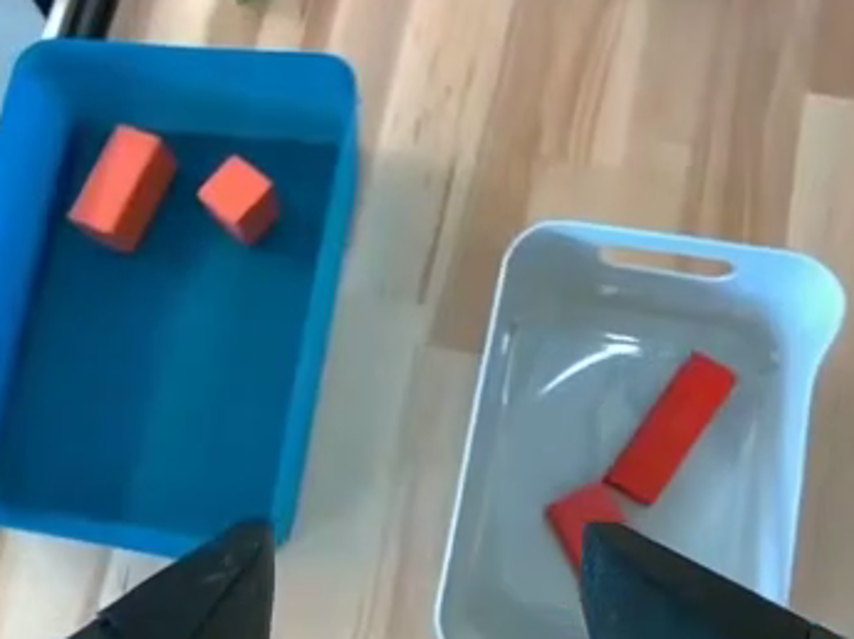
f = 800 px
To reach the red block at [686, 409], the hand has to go right.
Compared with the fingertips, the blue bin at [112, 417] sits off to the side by 151 mm left.
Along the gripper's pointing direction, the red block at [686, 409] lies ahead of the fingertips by 262 mm.
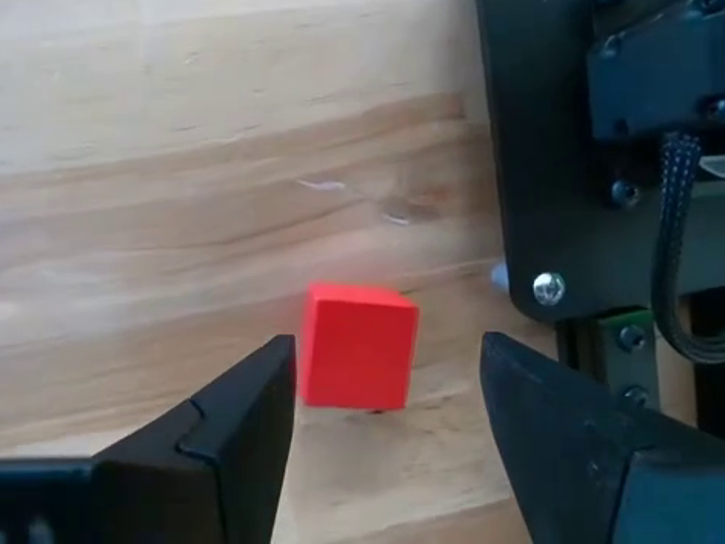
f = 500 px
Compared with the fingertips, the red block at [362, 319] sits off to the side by 5 mm left.
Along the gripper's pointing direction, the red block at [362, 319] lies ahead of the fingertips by 34 mm.
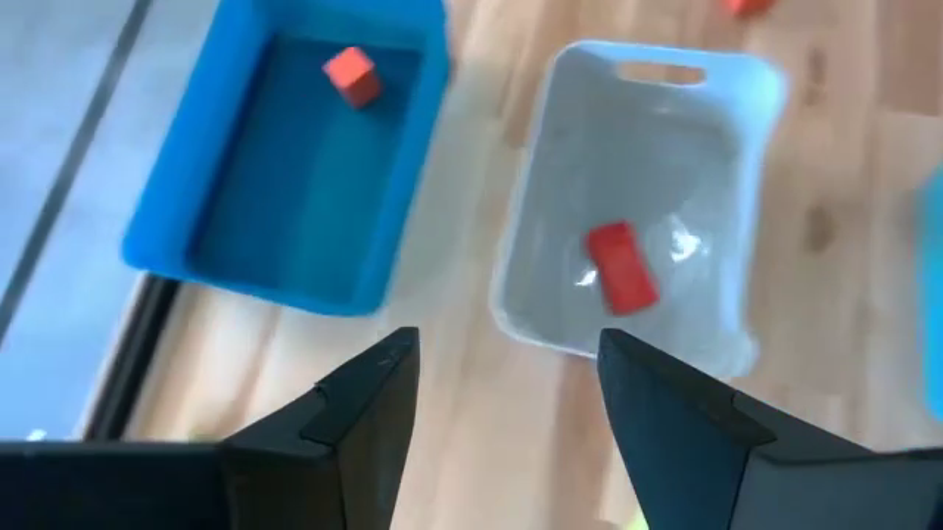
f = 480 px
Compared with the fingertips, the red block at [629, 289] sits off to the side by 94 mm right.
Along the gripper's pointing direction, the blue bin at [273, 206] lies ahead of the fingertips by 294 mm.
